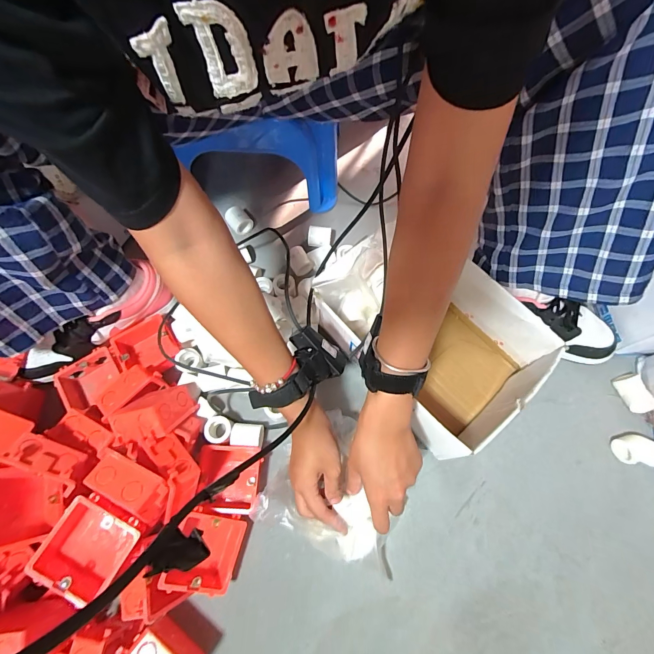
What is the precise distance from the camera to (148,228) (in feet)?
0.857

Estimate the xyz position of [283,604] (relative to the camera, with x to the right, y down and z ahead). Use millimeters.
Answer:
(-55, 351, 437)

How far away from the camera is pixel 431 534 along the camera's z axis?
46.8 cm

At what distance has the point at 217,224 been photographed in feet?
0.981

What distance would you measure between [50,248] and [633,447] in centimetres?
77.0

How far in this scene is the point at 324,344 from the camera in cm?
40.2

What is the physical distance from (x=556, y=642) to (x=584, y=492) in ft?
0.612

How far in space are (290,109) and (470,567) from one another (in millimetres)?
638

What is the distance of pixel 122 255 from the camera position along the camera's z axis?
1.575 ft

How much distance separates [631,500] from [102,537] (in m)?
0.692

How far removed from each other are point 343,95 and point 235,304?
279 mm

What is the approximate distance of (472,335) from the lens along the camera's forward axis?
1.873ft

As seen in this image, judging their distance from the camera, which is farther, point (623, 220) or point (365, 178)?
point (365, 178)

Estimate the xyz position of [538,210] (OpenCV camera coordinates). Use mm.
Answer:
(251, -138, 409)

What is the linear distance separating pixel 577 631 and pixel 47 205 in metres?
0.765

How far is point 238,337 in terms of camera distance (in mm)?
328

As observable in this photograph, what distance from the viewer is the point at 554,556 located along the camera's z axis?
459mm

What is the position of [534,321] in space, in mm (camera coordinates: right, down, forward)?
(273, -7, 457)

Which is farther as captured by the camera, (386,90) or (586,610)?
(586,610)

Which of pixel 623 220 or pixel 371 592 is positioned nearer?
pixel 623 220

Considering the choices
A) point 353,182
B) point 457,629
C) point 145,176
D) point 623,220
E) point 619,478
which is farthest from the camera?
point 353,182

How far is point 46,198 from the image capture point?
1.094 ft

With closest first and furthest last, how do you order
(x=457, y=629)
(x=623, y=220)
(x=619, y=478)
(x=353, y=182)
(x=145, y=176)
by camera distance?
1. (x=145, y=176)
2. (x=623, y=220)
3. (x=457, y=629)
4. (x=619, y=478)
5. (x=353, y=182)
